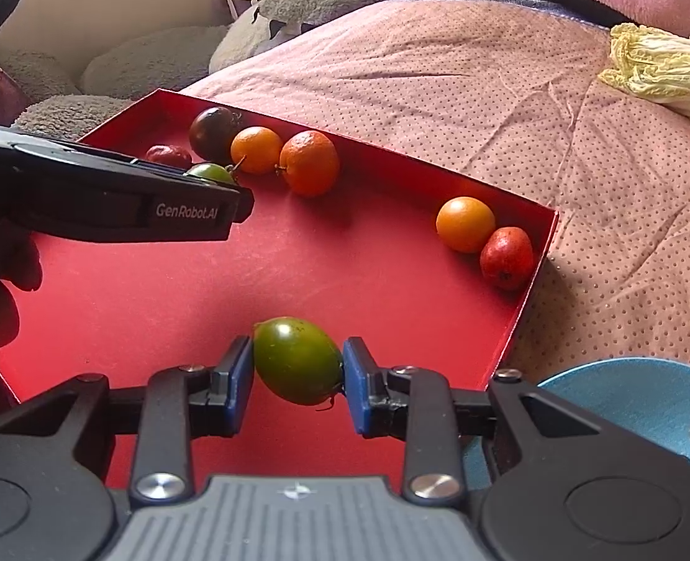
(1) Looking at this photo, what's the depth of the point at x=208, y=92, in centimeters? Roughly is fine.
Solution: 41 cm
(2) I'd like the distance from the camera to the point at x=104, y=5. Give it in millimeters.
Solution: 926 mm
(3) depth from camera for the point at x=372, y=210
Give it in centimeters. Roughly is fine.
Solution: 28 cm
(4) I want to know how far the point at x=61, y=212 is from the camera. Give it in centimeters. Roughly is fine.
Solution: 10 cm
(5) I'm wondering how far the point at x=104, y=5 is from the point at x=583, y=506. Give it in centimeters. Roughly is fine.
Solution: 131 cm
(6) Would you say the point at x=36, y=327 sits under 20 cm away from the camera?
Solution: No
